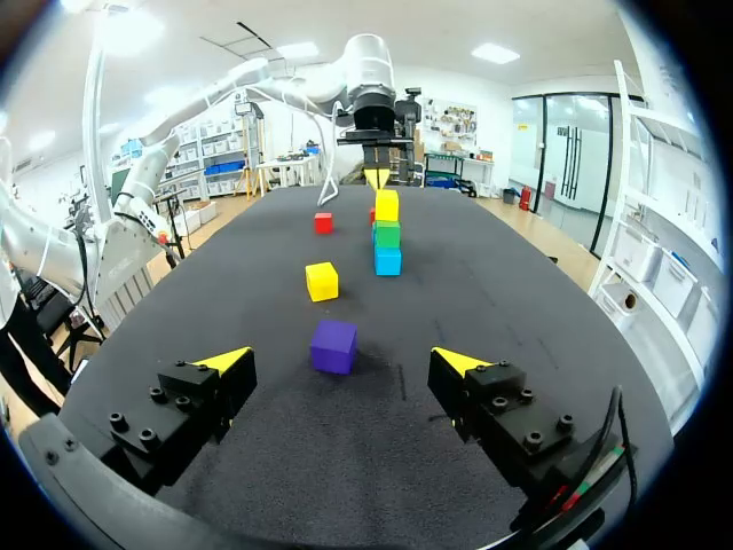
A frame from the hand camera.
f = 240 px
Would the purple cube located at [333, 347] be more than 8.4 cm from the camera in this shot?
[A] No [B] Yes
[B] Yes
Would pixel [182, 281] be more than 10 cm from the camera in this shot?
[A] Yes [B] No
[A] Yes
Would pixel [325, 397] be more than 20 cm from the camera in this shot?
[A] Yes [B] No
[B] No
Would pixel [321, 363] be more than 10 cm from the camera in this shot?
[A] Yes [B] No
[A] Yes
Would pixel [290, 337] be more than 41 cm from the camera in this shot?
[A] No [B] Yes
[A] No
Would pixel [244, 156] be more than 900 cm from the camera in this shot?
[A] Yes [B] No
[B] No
